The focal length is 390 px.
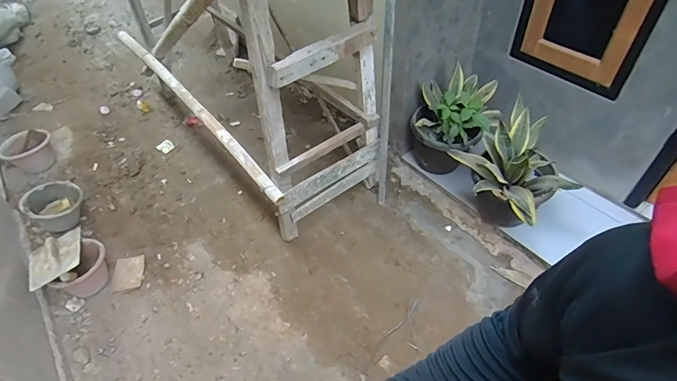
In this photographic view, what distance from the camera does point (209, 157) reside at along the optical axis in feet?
7.142

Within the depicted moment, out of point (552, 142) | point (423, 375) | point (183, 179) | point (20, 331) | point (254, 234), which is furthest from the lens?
point (183, 179)

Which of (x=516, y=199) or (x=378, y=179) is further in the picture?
(x=378, y=179)

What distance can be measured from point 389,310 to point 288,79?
0.971 meters

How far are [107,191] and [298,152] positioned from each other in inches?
40.71

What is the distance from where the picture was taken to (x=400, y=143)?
1982 millimetres

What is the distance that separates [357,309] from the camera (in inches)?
61.73

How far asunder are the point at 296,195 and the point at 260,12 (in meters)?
0.749

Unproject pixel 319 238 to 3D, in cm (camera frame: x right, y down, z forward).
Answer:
(-8.6, 21.9, 180.5)

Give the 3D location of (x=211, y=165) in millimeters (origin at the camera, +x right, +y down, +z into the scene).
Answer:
(-691, -136, 2117)

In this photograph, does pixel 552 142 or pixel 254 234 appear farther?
pixel 254 234

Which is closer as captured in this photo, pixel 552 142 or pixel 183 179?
pixel 552 142

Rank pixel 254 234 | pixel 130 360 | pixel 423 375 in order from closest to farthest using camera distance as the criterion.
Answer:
pixel 423 375
pixel 130 360
pixel 254 234

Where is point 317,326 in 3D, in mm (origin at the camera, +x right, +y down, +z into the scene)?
(-84, 543, 1560)

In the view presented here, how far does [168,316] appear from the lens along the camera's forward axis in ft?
5.258

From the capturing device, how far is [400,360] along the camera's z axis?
1442mm

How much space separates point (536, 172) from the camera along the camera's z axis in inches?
60.34

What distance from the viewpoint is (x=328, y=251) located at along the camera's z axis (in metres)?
1.782

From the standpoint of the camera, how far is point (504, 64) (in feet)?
5.622

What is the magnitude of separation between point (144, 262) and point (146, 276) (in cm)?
8.0

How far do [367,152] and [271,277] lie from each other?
69.1cm

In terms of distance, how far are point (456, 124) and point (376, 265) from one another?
69.2 cm

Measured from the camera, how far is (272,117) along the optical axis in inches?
52.23
